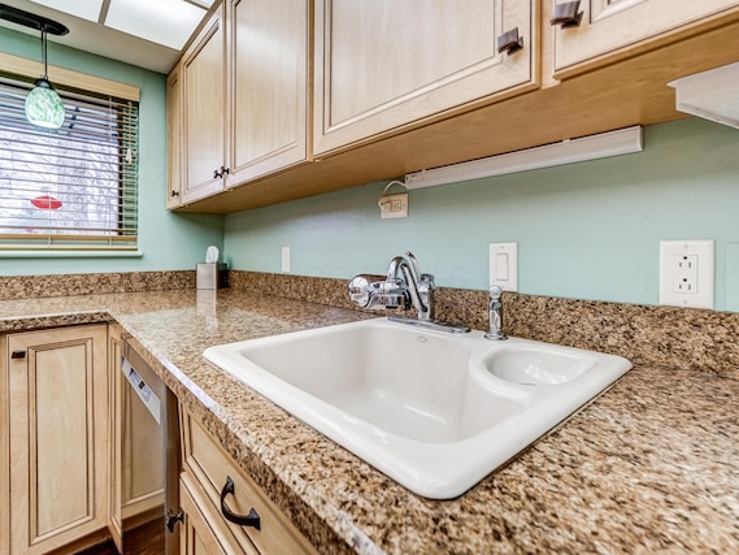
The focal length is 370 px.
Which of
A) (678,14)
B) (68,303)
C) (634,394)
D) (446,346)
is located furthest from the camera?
(68,303)

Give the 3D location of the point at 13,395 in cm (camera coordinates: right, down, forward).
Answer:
(-114, 38, 124)

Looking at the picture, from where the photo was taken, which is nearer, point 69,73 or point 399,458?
point 399,458

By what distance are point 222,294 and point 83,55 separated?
1.23m

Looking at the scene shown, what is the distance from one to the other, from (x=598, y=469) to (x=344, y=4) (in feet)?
3.12

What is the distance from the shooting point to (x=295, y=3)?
97cm

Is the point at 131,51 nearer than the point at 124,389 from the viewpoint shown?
No

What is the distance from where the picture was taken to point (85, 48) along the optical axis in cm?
170

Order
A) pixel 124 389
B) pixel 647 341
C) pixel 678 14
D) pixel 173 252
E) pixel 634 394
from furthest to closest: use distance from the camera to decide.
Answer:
pixel 173 252
pixel 124 389
pixel 647 341
pixel 634 394
pixel 678 14

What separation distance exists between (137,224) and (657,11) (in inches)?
84.1

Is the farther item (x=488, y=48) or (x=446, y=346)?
(x=446, y=346)

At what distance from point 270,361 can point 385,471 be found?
496mm

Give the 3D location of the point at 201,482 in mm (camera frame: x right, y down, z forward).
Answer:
(-276, 340, 626)

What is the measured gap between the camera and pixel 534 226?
32.3 inches

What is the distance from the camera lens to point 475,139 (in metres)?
0.76

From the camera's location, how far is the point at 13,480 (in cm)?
123

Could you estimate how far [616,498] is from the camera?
0.29 metres

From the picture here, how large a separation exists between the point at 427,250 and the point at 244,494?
2.46 ft

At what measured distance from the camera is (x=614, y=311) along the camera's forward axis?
0.68 metres

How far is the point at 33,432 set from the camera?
126 cm

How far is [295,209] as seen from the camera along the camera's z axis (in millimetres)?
1636

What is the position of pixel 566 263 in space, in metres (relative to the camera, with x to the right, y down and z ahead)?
(0.42, -0.03, 0.77)

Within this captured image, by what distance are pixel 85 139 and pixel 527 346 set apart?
6.90ft
